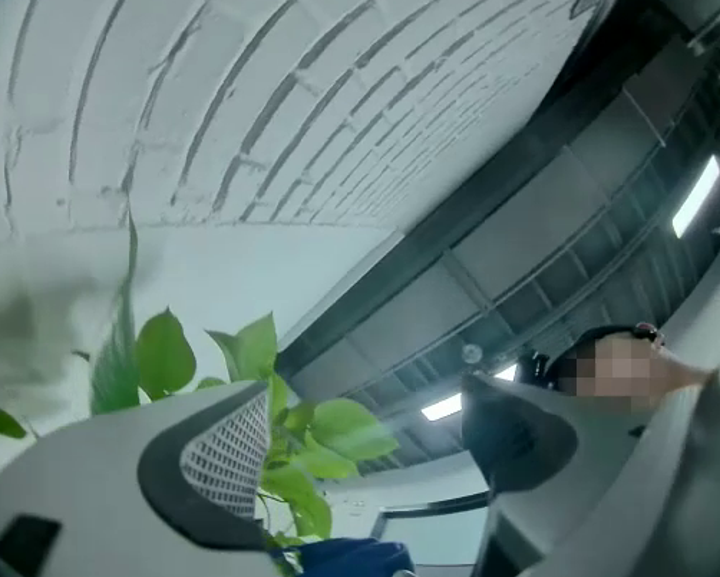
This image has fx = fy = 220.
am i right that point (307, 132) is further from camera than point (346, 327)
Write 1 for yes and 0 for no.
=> 0
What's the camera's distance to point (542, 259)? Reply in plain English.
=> Somewhere near 1.37 meters.
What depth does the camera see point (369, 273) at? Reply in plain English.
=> 2.36 meters.
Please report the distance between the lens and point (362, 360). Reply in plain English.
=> It's 2.31 meters away.
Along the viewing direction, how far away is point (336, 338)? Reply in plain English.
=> About 2.50 meters.
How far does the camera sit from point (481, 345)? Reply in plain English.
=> Depth: 2.04 meters.
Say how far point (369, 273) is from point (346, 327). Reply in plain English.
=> Roughly 0.68 meters.
